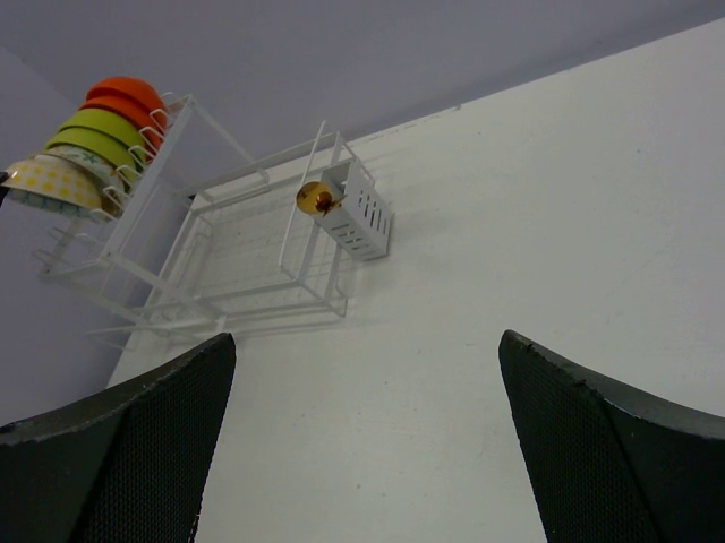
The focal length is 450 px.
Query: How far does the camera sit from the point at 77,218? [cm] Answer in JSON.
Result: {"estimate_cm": 62.0}
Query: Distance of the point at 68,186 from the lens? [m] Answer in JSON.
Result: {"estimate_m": 0.537}
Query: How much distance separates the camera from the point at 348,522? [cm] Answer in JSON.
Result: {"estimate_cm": 46.4}
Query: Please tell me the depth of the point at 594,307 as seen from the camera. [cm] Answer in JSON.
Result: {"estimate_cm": 45.0}
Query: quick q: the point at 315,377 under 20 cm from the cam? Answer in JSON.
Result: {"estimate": false}
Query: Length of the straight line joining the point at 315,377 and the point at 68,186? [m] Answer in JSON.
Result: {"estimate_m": 0.386}
